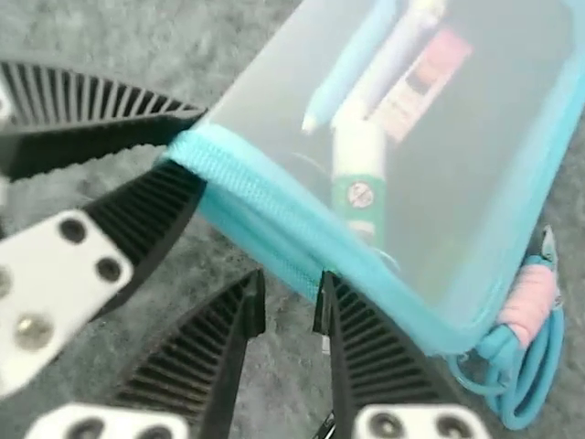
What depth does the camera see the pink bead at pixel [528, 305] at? 6.9 inches.
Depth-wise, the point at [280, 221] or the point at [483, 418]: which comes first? The point at [280, 221].
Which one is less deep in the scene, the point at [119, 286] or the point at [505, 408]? The point at [119, 286].
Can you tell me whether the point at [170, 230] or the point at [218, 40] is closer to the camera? The point at [170, 230].
